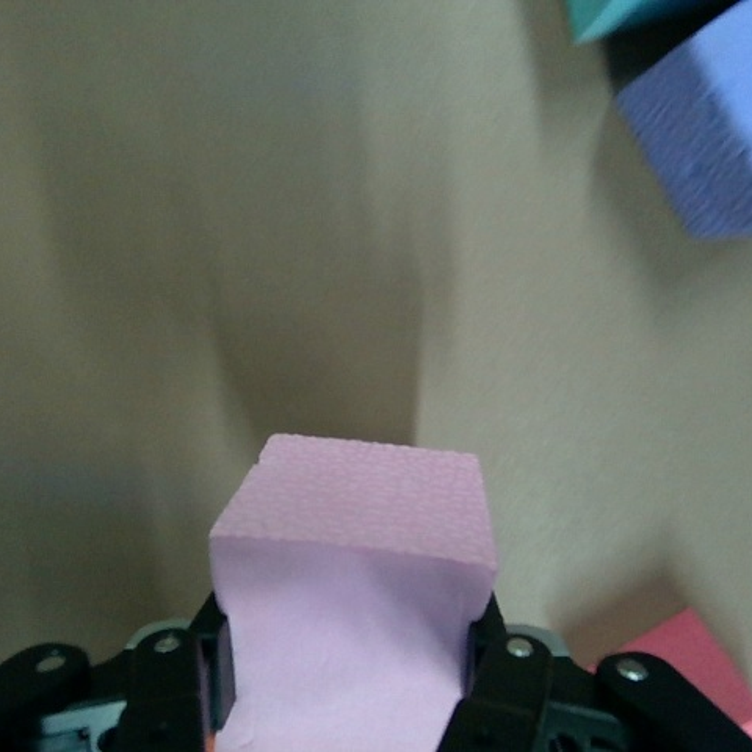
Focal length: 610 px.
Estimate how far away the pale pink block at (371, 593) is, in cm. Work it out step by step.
Real size ≈ 5.8 cm
Endpoints: (216, 593), (491, 593)
Apparent size = 491 - 216 = 275 px
Depth = focal length * real size / apparent size = 610 * 5.8 / 275 = 12.9 cm
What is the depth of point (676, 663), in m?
0.231
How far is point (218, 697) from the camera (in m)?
0.123
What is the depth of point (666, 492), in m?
0.240
